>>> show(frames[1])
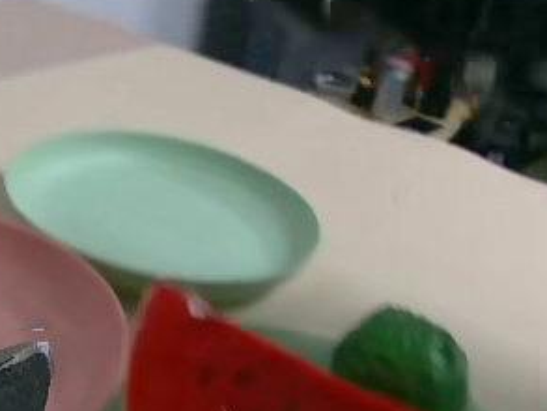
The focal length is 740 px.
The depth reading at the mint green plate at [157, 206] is 0.479m.
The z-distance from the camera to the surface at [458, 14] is 0.202m.
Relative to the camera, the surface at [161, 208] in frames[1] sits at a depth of 0.478m.
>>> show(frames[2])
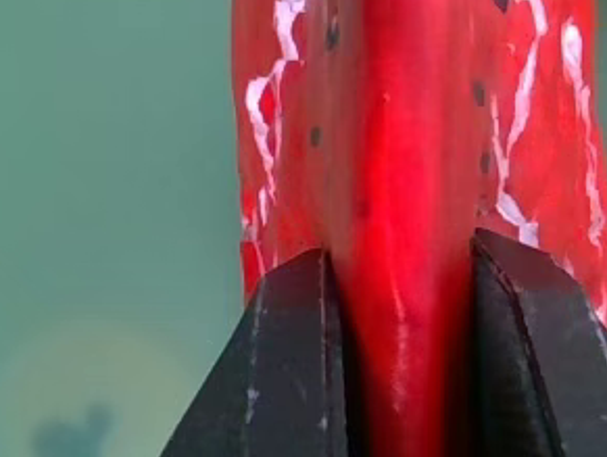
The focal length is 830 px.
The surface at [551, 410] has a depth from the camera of 0.064m.
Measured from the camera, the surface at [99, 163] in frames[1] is 0.504m away.
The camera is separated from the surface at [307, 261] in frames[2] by 0.081m.
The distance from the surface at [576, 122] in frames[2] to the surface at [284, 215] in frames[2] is 0.043m.
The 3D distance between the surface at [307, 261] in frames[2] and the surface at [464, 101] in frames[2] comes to 0.022m.
